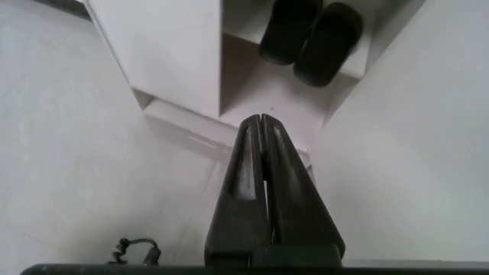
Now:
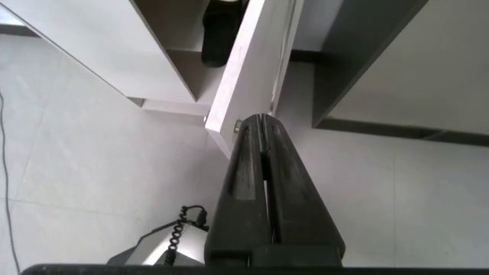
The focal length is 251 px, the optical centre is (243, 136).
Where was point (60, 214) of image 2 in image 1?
out of view
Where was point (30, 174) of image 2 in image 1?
out of view
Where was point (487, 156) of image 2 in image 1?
out of view
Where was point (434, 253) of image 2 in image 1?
out of view
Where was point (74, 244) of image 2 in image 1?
out of view
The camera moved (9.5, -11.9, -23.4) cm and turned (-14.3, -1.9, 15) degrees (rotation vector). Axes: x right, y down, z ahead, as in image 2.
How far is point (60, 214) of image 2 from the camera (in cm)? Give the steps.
In image 1: out of view, so can't triangulate
Estimated depth ≈ 109.9 cm
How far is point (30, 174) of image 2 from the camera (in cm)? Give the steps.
In image 1: out of view, so can't triangulate
Estimated depth ≈ 114.5 cm
